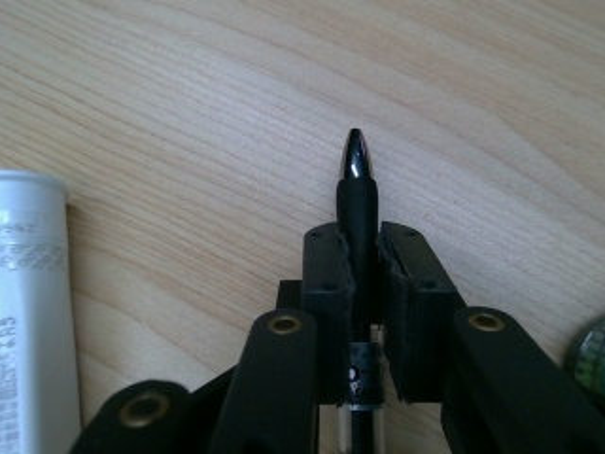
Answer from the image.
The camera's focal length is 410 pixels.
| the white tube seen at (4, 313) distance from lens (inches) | 4 |
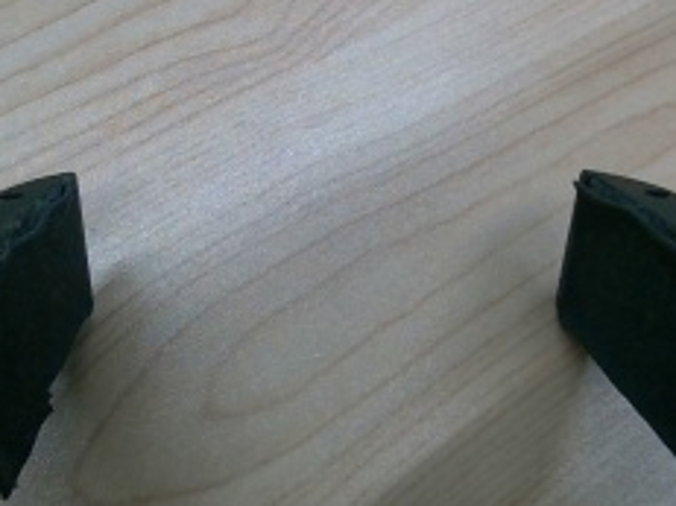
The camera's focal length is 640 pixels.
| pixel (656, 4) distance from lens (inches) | 5 |
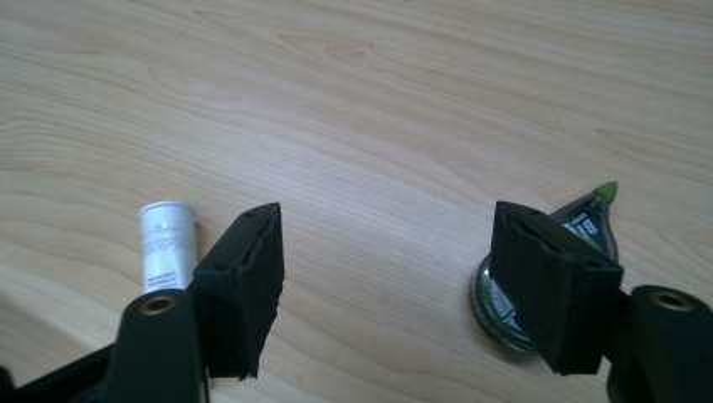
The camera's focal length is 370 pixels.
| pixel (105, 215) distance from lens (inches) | 8 |
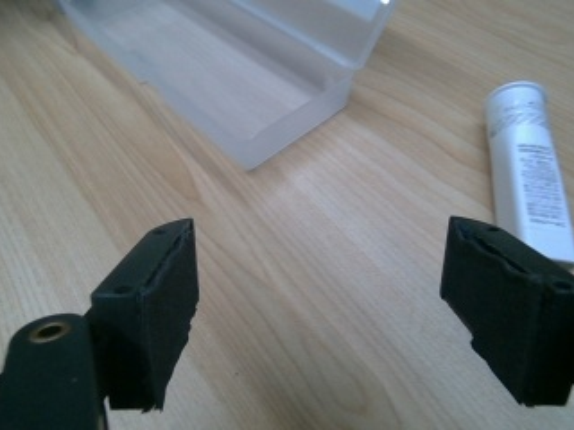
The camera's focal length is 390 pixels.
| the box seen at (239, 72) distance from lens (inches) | 9 |
